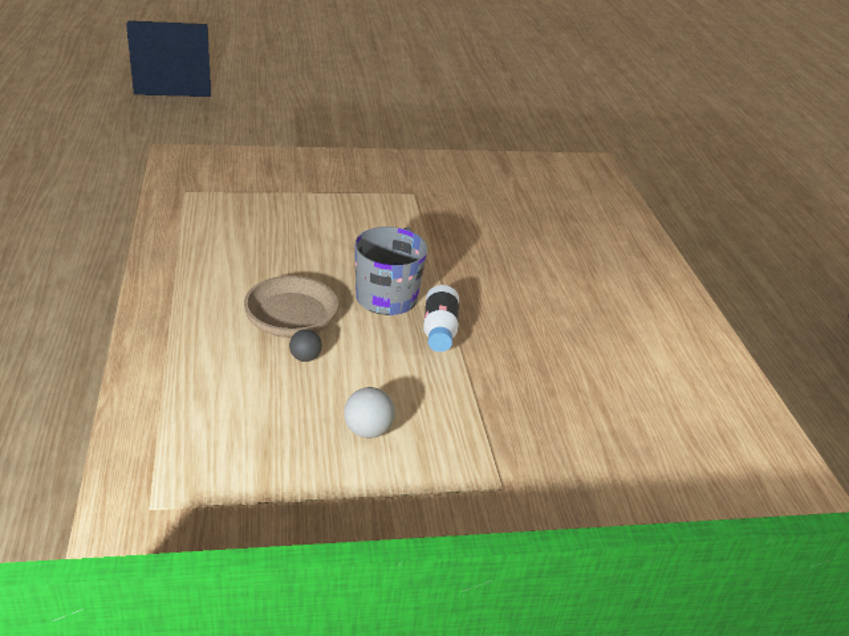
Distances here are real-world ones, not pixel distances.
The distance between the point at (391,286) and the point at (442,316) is 81 mm.
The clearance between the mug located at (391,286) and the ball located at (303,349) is 109 mm.
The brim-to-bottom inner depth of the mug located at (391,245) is 79 mm.
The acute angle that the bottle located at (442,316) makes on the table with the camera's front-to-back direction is 1°.
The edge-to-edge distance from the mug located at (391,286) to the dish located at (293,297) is 33 mm.
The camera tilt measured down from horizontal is 37°.
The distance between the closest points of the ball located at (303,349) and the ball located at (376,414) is 98 mm.
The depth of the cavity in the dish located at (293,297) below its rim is 18 mm.
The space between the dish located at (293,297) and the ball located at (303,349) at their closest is 7 mm.
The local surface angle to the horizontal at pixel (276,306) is 0°.
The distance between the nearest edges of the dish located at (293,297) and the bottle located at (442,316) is 113 mm.
